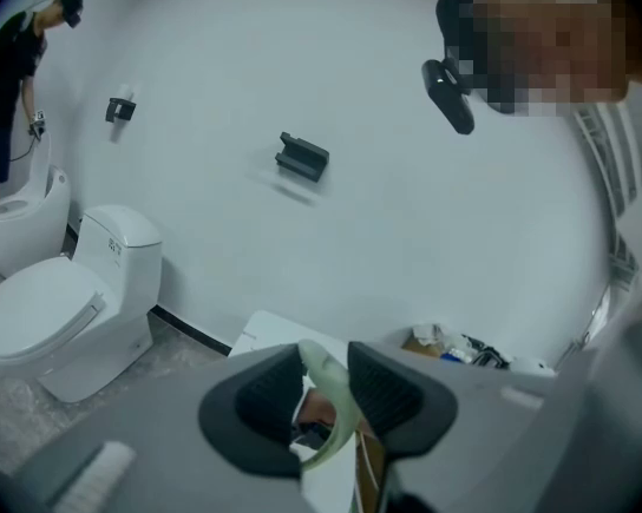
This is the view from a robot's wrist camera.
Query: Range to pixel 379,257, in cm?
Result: 69.5 cm
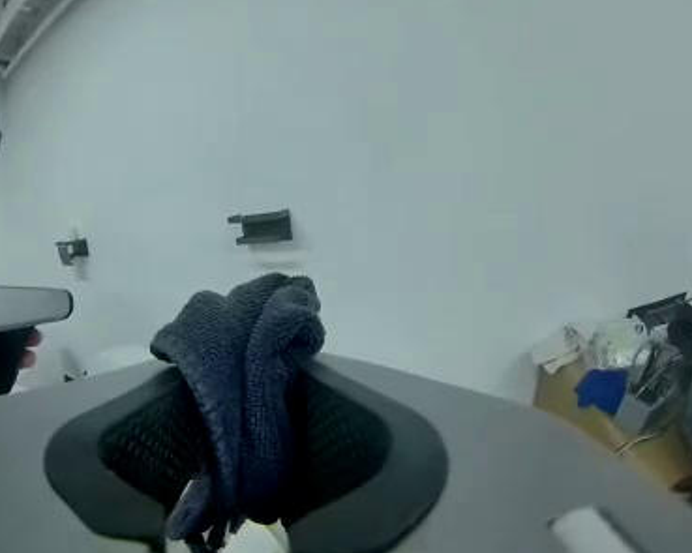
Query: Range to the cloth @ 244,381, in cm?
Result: 8.8 cm
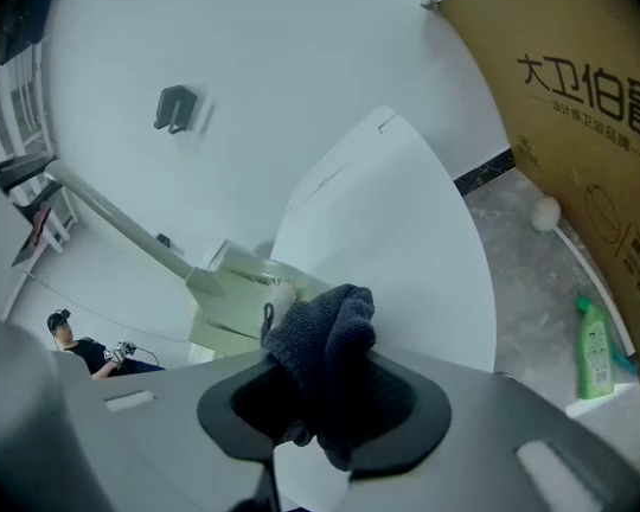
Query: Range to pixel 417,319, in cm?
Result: 10.4 cm
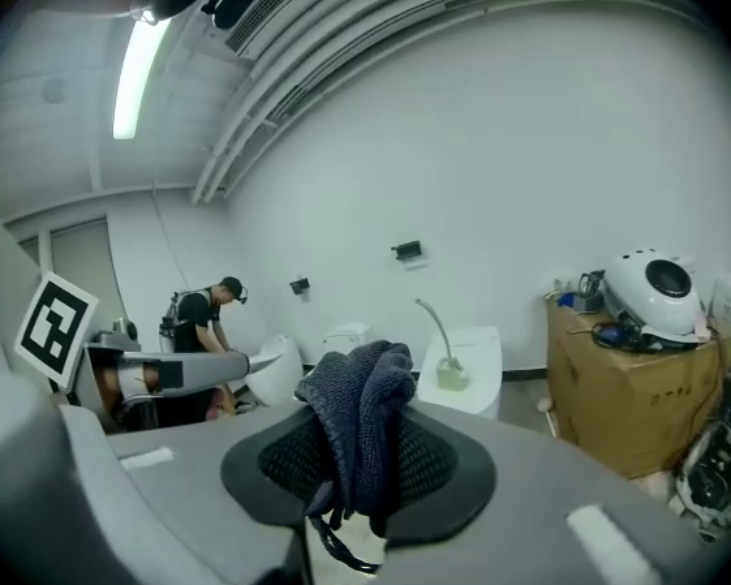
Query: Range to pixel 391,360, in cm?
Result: 10.0 cm
